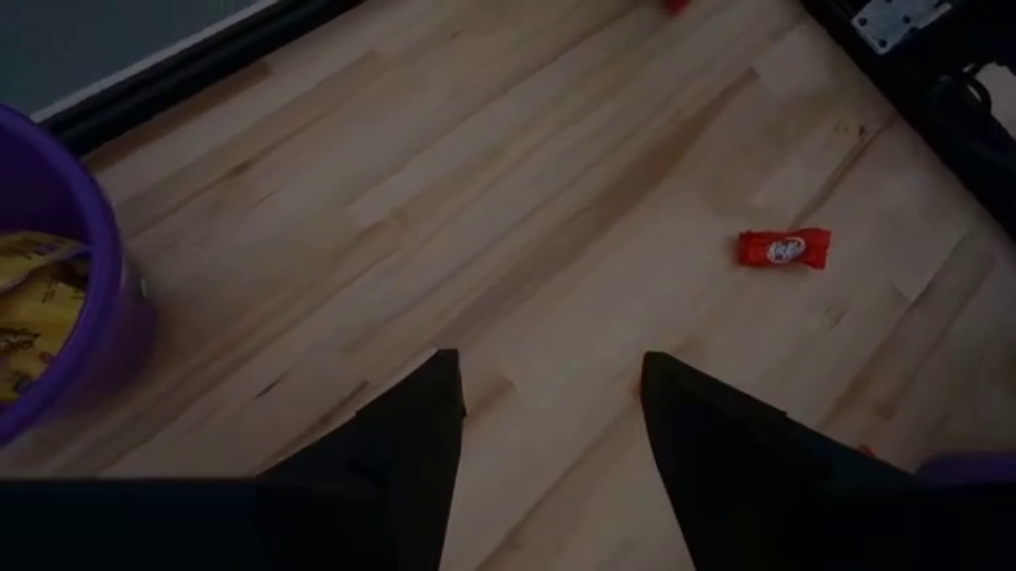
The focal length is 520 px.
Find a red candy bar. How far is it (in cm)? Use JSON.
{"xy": [767, 248], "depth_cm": 44.4}
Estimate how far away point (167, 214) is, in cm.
34.8
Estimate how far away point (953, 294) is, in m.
0.511
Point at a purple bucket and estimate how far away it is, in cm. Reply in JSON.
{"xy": [54, 203], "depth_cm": 26.7}
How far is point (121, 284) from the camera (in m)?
0.224
